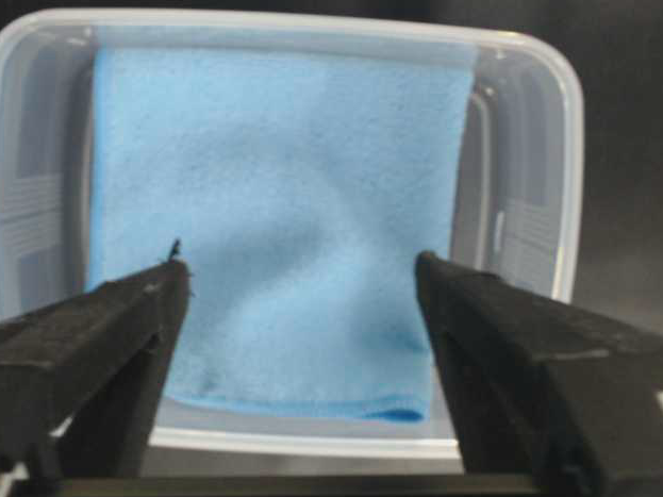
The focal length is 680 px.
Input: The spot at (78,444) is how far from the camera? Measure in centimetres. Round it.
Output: The depth is 12 centimetres.
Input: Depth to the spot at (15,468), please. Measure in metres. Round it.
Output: Looks like 0.08 metres.
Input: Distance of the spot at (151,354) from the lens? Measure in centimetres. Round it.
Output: It's about 14 centimetres away.
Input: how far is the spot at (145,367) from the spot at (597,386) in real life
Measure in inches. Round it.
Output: They're about 3 inches apart.
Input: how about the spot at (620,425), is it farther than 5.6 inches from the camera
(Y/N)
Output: N
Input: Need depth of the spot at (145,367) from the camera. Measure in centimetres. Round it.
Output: Around 14 centimetres.
